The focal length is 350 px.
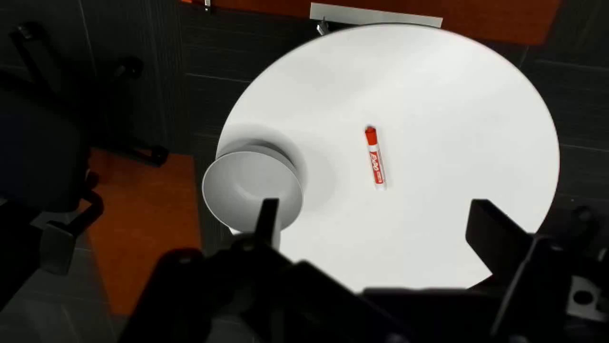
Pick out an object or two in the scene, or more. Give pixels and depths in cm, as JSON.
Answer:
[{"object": "marker", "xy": [376, 159], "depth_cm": 59.1}, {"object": "round white table", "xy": [476, 95], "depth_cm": 53.0}]

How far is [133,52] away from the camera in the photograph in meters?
1.252

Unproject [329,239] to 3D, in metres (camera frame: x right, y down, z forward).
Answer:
(0.045, 0.135, 0.705)

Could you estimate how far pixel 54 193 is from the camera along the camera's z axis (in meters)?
1.049

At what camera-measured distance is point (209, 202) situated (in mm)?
590

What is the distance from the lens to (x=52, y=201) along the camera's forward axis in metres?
1.063

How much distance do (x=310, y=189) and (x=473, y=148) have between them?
0.284 meters

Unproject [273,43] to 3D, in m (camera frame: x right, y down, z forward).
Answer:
(-0.112, -0.446, 1.199)

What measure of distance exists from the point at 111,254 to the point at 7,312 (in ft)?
3.363

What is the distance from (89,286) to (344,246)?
186.3 centimetres

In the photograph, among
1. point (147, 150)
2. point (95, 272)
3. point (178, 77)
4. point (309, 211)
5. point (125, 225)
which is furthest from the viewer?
point (95, 272)

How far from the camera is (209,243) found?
1700mm

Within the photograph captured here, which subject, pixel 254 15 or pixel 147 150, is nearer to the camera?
pixel 254 15

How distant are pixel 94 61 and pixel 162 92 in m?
0.260

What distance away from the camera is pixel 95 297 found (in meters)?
2.006

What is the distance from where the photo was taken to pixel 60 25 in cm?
122.7

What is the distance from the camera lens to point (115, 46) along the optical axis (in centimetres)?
124.8

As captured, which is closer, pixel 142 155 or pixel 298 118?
pixel 298 118
